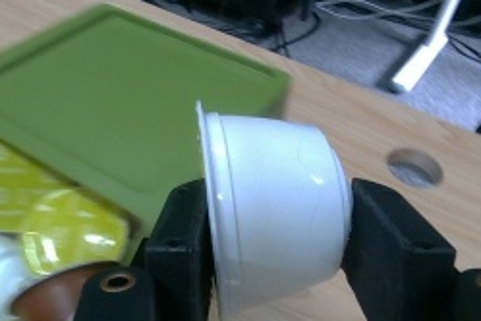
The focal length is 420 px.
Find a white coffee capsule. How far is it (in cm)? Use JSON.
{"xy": [277, 215], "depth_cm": 8.8}
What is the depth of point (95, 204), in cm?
21.9
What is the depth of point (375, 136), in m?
0.400
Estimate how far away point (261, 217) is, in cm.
8.6
